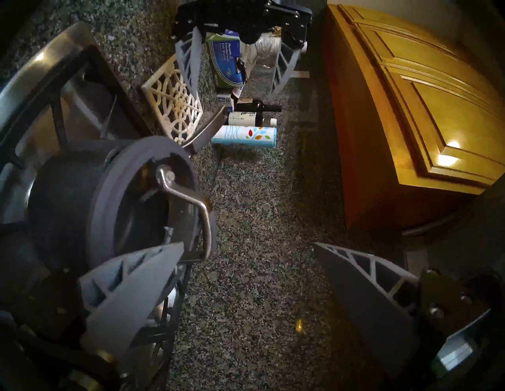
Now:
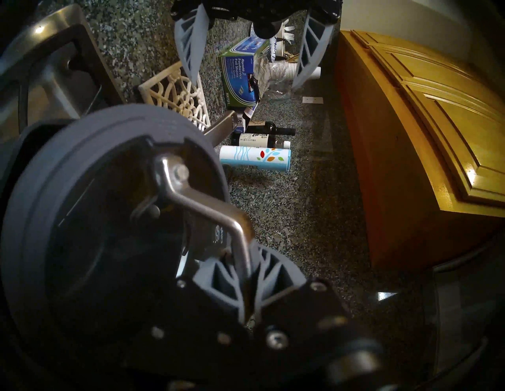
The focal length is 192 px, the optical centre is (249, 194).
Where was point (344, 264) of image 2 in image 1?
[323, 228]
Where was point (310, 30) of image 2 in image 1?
[281, 55]
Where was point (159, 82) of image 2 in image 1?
[157, 80]
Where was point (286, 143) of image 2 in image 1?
[272, 120]
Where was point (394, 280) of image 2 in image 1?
[366, 242]
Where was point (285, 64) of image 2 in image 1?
[271, 38]
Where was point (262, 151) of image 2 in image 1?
[250, 129]
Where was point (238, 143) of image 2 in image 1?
[227, 122]
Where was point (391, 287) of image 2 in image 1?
[363, 247]
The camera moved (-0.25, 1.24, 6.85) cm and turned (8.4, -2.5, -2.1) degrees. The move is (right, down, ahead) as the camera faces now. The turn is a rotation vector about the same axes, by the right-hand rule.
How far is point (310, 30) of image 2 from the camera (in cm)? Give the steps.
In image 1: (281, 55)
Lens distortion: too large to triangulate
Depth by eye ≈ 12.7 cm
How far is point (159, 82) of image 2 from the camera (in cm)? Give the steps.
In image 1: (157, 80)
Lens distortion: too large to triangulate
Depth by eye ≈ 26.0 cm
